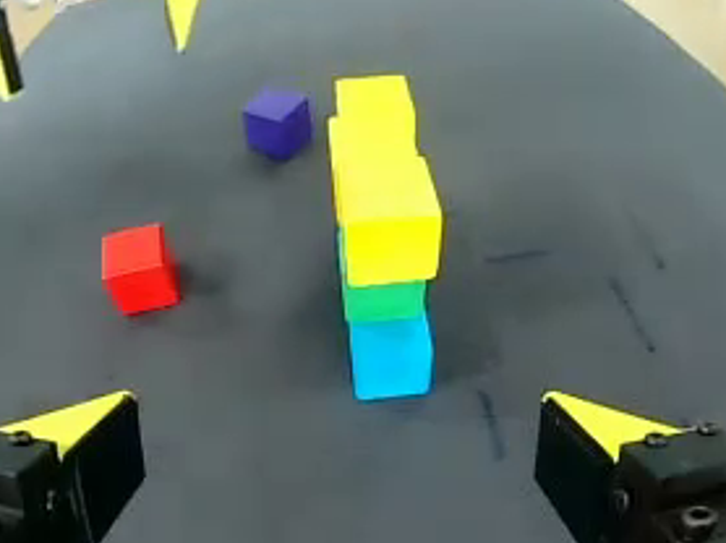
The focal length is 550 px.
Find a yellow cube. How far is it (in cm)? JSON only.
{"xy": [385, 199], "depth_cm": 17.2}
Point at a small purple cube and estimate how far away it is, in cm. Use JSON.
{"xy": [275, 121], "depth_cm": 32.4}
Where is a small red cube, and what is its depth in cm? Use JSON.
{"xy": [142, 280], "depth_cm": 24.1}
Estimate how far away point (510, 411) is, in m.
0.21
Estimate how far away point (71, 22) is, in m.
0.58
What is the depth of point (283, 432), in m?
0.21
